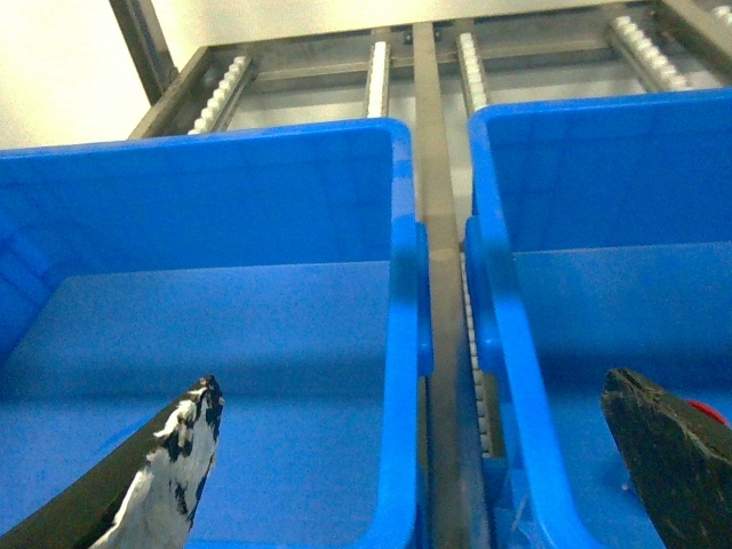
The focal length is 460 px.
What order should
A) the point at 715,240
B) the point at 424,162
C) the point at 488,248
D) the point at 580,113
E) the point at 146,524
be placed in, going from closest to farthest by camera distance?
the point at 146,524
the point at 488,248
the point at 580,113
the point at 715,240
the point at 424,162

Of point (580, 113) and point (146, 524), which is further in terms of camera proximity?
point (580, 113)

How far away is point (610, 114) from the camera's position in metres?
0.356

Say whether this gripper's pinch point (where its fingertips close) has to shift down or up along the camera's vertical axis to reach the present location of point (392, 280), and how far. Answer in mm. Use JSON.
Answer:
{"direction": "up", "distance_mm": 27}

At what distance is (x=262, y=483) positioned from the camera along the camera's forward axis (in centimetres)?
36.0

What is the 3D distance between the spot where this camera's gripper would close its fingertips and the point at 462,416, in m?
0.272

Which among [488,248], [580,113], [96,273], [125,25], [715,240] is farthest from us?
[125,25]

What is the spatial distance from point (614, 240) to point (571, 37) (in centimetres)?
66.2

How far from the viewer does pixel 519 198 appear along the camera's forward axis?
41.6 cm

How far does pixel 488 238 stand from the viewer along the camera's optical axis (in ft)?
0.894

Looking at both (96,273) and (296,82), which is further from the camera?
(296,82)

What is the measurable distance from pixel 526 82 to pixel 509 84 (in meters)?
0.034

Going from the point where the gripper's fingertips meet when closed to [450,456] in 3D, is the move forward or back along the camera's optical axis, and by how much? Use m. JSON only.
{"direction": "forward", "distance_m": 0.235}

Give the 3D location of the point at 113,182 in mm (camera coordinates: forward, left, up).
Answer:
(423, 242, 98)

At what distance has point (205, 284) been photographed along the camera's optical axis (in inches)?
19.55

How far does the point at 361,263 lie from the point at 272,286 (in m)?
0.096

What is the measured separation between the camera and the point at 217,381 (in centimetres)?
42.5

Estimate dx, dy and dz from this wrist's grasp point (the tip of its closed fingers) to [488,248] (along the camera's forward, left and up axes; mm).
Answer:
(166, -55, 45)

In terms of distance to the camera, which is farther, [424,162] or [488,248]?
[424,162]

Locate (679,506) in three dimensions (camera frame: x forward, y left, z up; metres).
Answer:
(0.081, -0.053, -0.038)

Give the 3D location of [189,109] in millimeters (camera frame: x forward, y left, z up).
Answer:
(856, 349, 334)

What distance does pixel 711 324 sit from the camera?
40.5cm

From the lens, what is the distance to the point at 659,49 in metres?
0.836

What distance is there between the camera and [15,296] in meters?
0.468

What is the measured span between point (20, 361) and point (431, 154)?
1.687 ft

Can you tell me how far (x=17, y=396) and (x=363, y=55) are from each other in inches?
32.87

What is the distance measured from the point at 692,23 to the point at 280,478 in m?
0.966
